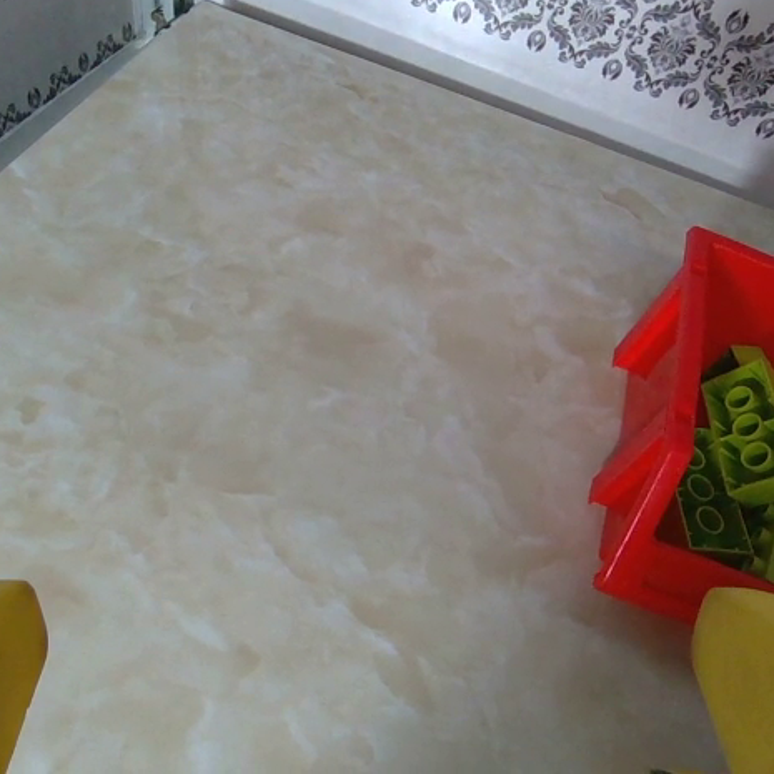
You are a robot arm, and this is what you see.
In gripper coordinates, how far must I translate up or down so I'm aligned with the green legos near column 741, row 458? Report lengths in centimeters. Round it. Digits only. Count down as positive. 9
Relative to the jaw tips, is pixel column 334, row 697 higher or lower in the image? Lower
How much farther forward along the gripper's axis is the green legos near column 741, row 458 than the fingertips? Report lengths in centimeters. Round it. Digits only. 19
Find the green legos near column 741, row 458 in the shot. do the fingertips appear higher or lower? Lower
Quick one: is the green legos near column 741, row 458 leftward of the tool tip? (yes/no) No
